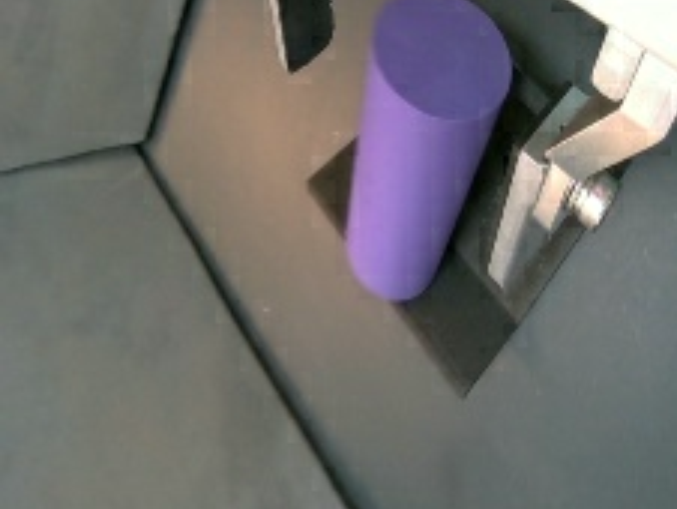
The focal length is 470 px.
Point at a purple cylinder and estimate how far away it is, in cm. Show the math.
Location: (438, 70)
Opposite edges: (361, 136), (480, 153)
Apparent size = sqrt((480 - 361)^2 + (153 - 136)^2) = 120 px
Physical size: about 4.3 cm
Depth = focal length * physical size / apparent size = 470 * 4.3 / 120 = 16.8 cm
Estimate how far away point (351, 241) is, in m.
0.22
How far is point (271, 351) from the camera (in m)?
0.34
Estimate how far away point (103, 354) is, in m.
0.34
